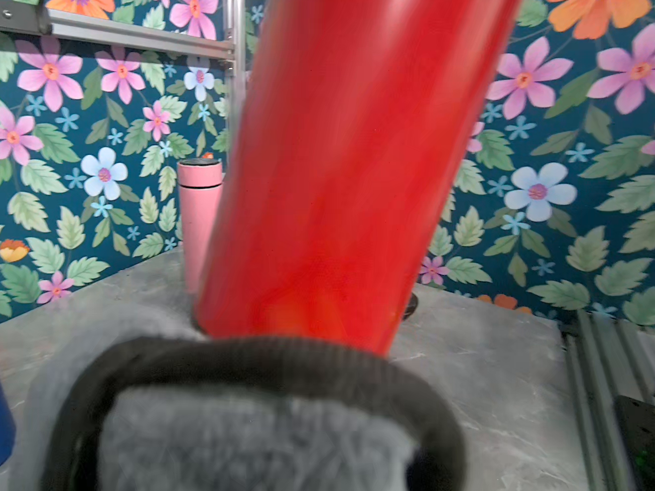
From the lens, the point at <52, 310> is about 46.6 cm away.
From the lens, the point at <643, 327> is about 61.9 cm away.
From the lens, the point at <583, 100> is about 57.1 cm away.
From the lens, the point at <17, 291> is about 44.8 cm away.
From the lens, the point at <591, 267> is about 62.0 cm away.
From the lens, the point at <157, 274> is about 60.6 cm away.
